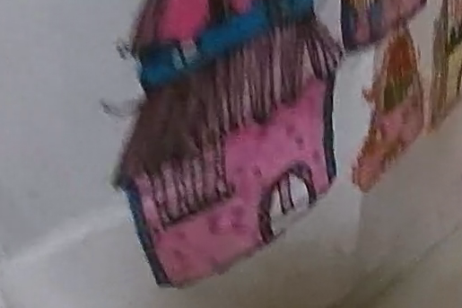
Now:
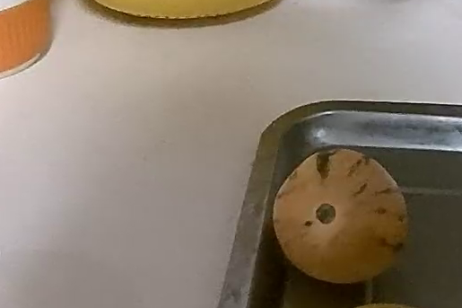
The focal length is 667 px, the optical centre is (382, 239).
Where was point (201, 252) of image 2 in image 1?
out of view
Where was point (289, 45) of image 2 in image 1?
out of view
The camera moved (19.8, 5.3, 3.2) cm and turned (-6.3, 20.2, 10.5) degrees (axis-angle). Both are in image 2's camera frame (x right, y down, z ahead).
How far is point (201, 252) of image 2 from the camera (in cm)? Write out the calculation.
Same point in image 1: out of view, so can't triangulate
Depth ~ 26.3 cm
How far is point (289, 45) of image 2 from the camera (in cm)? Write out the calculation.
Same point in image 1: out of view, so can't triangulate
Depth ~ 41.0 cm
